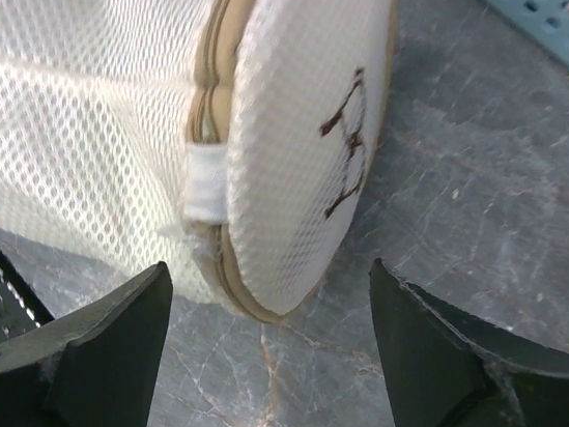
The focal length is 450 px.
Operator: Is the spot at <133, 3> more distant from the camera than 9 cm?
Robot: yes
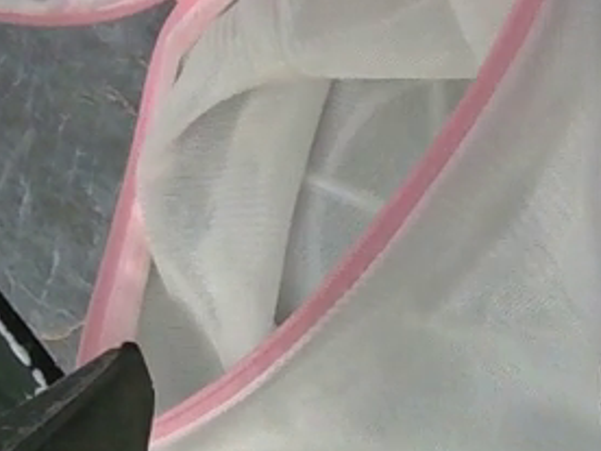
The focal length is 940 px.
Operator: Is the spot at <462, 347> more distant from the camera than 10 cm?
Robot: yes
